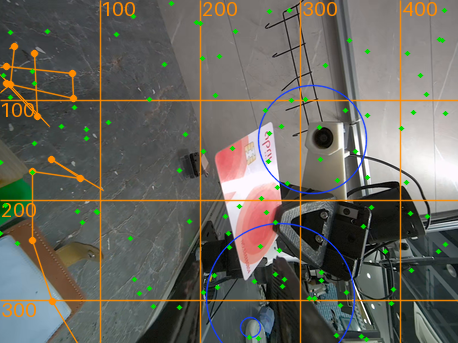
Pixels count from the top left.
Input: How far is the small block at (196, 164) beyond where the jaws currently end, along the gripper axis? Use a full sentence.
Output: Measured along the approach axis, the fingertips are short of the small block at (196, 164) by 37.2 cm.
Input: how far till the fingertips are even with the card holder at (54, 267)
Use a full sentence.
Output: Looking down the gripper's axis, the fingertips are behind the card holder at (54, 267) by 7.0 cm.
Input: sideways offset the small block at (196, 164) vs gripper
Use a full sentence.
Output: To be in line with the small block at (196, 164), the fingertips should slide 10.5 cm to the left.
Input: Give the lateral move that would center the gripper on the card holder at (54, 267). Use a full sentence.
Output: The lateral offset of the card holder at (54, 267) from the gripper fingertips is 18.6 cm to the left.
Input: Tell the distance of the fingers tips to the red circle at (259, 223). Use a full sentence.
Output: From the fingertips, the distance to the red circle at (259, 223) comes to 4.1 cm.
